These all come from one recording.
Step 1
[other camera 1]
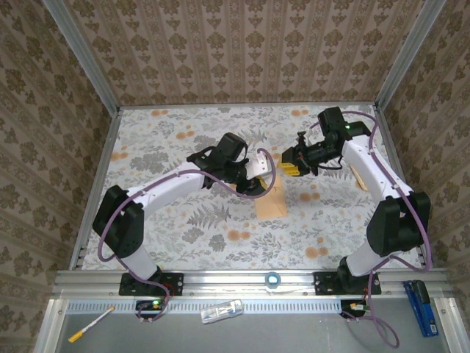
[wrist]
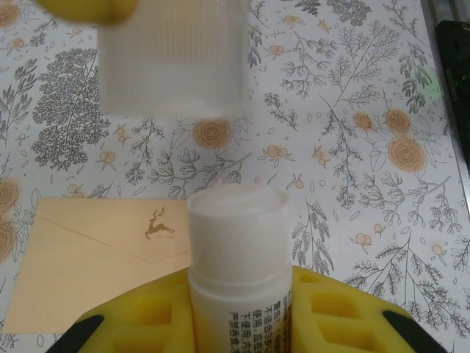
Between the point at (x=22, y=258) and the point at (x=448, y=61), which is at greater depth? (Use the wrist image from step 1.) point at (x=448, y=61)
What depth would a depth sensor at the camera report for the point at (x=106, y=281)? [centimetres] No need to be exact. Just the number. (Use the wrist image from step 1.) 23
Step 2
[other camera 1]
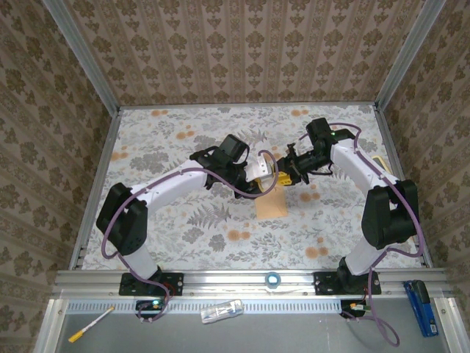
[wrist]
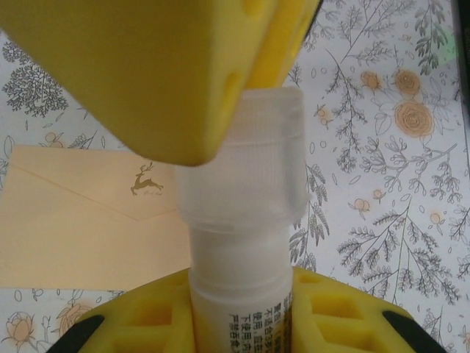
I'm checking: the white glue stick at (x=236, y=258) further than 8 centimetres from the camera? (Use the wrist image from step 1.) Nope
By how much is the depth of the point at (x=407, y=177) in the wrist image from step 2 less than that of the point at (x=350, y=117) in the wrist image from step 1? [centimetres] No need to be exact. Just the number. 5
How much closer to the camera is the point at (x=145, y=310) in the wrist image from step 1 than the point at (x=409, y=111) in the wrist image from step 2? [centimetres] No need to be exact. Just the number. 21
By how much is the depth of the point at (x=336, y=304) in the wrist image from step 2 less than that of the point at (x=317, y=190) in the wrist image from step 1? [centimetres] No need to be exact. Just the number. 20
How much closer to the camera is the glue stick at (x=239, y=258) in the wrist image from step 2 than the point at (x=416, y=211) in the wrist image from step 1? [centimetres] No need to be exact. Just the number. 21
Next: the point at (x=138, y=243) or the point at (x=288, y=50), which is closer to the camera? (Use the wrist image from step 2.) point at (x=288, y=50)
